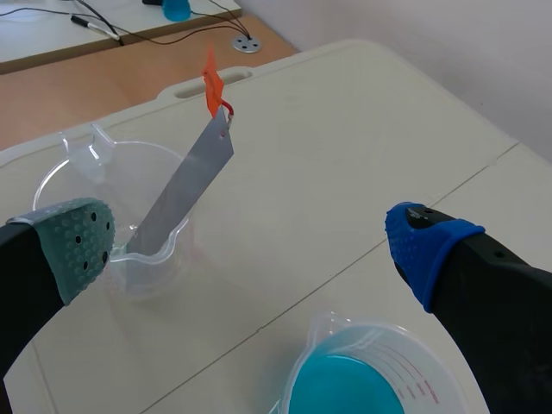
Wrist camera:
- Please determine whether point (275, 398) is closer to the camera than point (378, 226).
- yep
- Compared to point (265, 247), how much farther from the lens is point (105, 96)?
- 38.2cm
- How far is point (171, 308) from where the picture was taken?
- 24.9cm
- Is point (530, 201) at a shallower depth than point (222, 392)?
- nope
